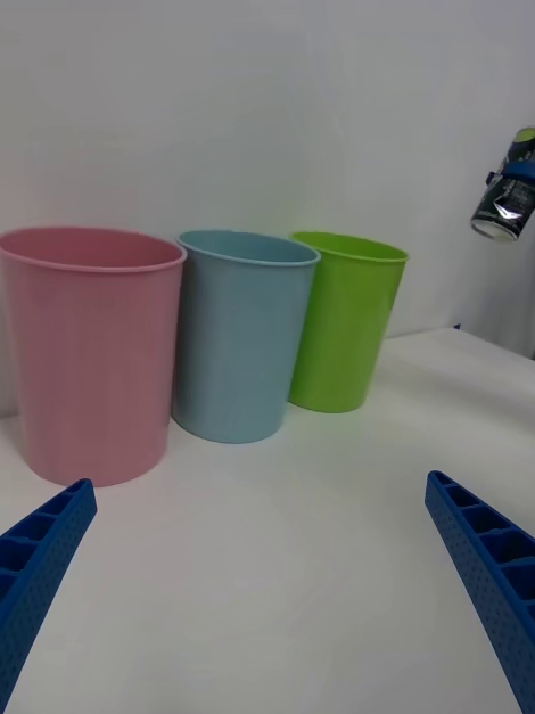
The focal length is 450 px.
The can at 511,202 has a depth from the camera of 0.448 m.
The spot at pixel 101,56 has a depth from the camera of 0.443 m.
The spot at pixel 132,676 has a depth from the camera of 0.288 m.
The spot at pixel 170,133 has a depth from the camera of 0.513 m.
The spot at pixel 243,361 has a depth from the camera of 0.489 m.
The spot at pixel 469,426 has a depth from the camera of 0.627 m.
